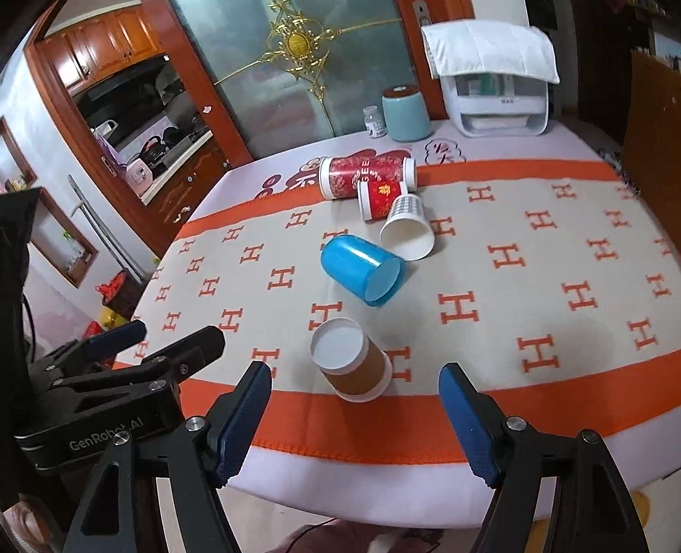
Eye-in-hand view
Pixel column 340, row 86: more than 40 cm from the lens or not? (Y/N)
Y

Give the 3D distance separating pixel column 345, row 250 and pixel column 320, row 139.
Estimated: 68.3 cm.

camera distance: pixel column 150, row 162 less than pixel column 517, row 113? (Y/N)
N

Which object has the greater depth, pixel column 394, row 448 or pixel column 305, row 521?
Pixel column 305, row 521, it's more distant.

